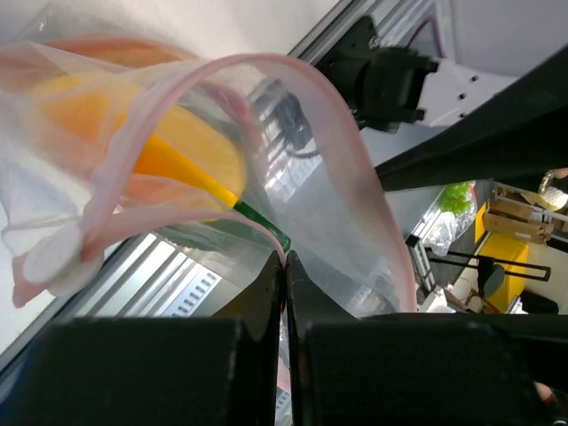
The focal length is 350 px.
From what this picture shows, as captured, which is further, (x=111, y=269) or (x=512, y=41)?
(x=512, y=41)

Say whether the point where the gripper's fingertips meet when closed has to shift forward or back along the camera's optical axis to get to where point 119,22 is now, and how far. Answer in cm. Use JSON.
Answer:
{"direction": "forward", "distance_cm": 14.4}

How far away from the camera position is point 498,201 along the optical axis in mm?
3944

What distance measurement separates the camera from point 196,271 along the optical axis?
44.0 centimetres

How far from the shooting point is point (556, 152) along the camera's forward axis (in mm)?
108

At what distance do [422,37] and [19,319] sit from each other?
665 millimetres

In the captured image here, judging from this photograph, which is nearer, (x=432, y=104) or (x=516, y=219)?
(x=432, y=104)

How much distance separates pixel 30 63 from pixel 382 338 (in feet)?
1.08

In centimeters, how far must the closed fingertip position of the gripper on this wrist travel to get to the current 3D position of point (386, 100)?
27.9

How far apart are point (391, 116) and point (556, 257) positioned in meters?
4.39

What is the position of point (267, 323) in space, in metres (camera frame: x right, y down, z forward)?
(-0.003, 0.024, 0.076)

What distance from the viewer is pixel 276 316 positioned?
88 millimetres

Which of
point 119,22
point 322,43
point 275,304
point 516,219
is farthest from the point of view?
point 516,219

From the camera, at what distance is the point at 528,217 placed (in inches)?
147.80

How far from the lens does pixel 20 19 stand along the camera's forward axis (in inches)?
9.98

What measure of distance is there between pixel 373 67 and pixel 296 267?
32.4 cm

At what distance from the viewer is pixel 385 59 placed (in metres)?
0.36

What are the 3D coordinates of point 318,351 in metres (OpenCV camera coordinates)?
(0.004, 0.015, 0.036)

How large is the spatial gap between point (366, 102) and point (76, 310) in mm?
383

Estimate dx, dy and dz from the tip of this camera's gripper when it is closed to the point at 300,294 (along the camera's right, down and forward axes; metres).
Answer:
(0.007, 0.005, -0.054)

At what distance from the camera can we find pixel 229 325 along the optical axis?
0.04m

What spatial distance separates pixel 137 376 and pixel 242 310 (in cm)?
5.5

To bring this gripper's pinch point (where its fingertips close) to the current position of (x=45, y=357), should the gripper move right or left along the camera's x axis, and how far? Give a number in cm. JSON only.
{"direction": "left", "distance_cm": 2.1}

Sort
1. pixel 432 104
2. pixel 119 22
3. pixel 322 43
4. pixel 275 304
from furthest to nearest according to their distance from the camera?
pixel 322 43 > pixel 432 104 > pixel 119 22 > pixel 275 304

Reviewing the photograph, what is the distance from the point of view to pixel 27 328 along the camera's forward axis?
13.02 inches

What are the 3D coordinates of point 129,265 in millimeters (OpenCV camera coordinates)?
(-169, 59, 378)

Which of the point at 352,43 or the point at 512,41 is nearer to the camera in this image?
the point at 352,43
